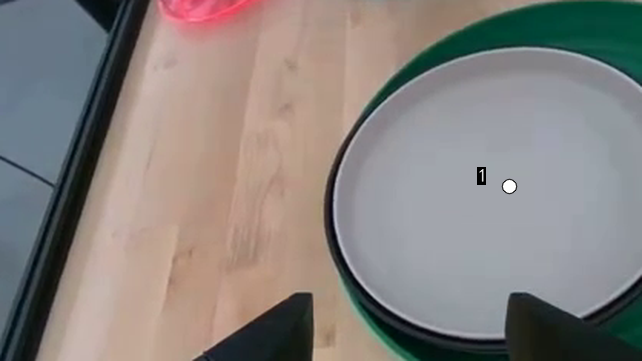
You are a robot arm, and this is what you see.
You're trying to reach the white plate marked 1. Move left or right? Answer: Confirmed: right.
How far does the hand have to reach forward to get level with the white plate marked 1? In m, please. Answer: 0.190 metres.
